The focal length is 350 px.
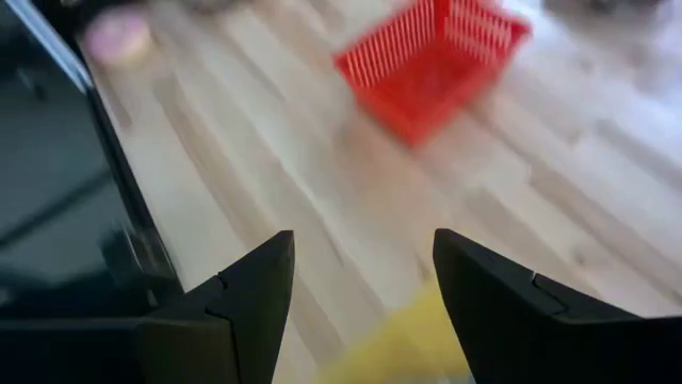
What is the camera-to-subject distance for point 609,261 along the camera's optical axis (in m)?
0.271

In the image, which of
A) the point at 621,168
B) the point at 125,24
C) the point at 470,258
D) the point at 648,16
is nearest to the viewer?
the point at 470,258

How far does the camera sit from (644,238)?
27.3 cm

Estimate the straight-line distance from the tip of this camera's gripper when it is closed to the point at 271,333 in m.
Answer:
0.042

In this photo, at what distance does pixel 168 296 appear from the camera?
0.316 meters

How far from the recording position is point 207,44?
45.9 cm

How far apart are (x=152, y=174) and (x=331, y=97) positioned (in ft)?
0.712

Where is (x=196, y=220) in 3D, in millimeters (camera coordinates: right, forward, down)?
(-145, 354, 29)

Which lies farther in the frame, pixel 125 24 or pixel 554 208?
pixel 125 24

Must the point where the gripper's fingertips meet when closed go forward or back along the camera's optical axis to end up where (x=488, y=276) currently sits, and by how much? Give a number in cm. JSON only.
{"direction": "back", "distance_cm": 3.3}

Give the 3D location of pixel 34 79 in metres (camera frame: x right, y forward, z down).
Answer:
(-0.440, 0.497, -0.162)

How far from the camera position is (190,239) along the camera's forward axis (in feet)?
1.138

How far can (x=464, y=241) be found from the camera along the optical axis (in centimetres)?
9.6

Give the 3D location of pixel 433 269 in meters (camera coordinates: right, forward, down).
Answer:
(0.080, 0.293, 0.066)

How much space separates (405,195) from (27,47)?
58.6 cm

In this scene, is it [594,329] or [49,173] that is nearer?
[594,329]

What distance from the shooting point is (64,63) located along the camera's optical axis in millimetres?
463

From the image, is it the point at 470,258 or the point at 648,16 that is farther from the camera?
the point at 648,16

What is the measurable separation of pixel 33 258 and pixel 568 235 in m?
0.530

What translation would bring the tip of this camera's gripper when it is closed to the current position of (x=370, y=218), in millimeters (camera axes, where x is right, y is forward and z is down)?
(19, 213, 6)

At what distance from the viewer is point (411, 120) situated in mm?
355

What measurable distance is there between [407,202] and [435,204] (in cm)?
2.5

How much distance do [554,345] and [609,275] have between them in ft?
0.903

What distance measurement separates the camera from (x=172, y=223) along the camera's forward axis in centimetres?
35.7

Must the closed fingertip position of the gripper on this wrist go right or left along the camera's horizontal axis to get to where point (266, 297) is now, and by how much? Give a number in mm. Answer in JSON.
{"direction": "left", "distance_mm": 26}

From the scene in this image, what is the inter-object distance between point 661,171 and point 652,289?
10.3cm

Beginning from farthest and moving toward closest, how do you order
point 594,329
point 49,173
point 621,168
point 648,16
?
point 49,173, point 648,16, point 621,168, point 594,329
